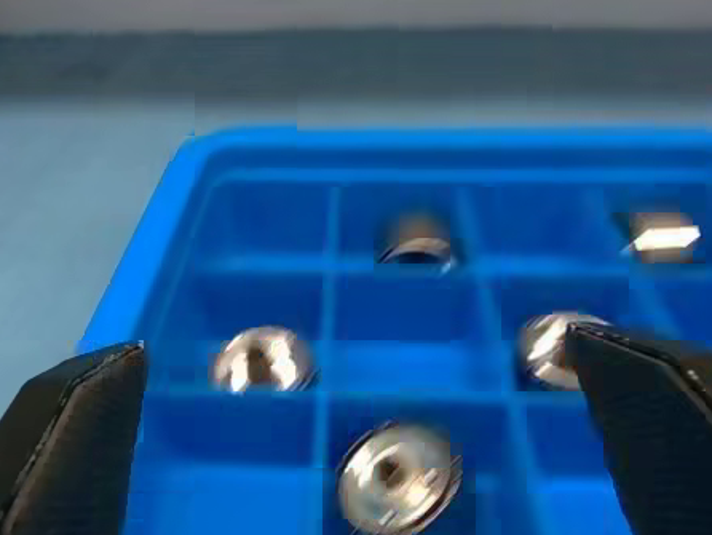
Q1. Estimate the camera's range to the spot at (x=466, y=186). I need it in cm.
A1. I'd say 26.4 centimetres.

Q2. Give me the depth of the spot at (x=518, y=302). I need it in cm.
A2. Looks like 23.1 centimetres.

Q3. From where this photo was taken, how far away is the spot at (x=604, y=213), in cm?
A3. About 27.0 centimetres from the camera.

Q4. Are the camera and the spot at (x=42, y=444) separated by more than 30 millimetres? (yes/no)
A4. Yes

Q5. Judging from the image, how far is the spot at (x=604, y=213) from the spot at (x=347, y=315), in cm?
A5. It's about 11.9 centimetres.

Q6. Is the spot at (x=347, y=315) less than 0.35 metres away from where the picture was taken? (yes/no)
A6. Yes

